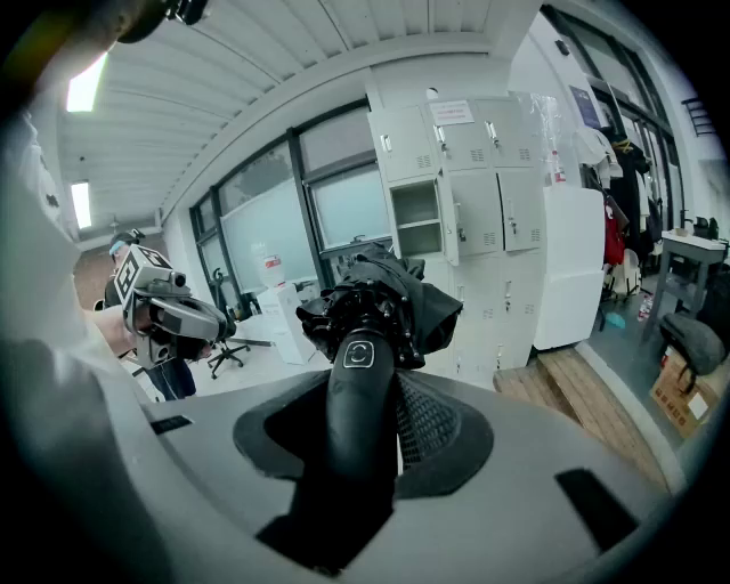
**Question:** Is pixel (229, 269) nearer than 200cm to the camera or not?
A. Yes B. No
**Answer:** B.

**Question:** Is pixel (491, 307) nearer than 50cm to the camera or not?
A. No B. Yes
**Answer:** A.

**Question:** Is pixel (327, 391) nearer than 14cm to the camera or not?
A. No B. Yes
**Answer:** B.

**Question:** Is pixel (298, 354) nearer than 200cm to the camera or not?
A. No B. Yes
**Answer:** B.

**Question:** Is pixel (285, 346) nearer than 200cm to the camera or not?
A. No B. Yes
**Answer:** B.

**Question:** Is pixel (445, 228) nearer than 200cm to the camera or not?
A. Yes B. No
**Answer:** A.

